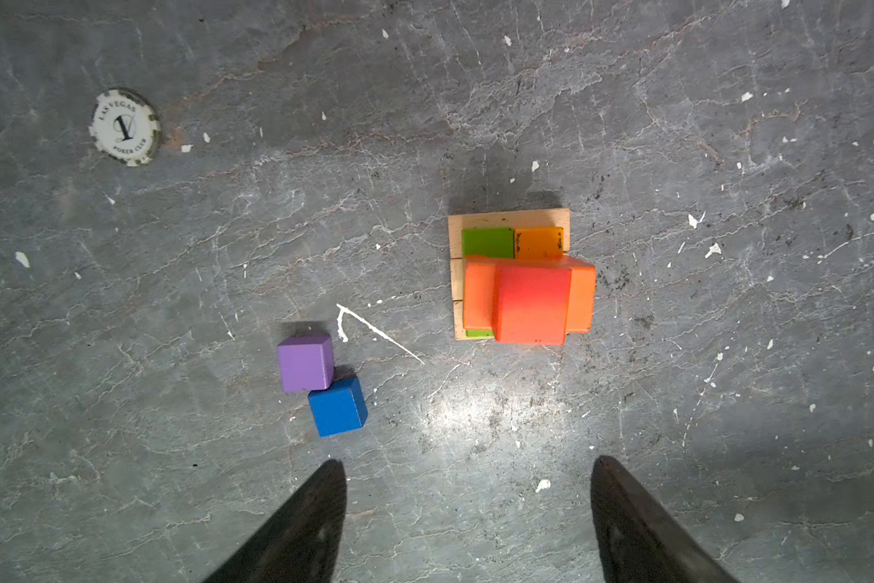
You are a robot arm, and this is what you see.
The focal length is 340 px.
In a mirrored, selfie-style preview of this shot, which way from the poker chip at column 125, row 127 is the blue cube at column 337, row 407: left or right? left
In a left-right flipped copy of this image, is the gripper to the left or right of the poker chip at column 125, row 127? left
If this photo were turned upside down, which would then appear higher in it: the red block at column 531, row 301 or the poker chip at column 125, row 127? the red block
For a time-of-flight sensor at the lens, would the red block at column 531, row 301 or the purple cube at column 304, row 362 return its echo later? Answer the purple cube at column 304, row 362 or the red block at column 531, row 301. the purple cube
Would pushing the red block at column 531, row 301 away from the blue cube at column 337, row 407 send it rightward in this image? yes
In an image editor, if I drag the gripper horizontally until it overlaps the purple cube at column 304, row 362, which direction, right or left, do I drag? left
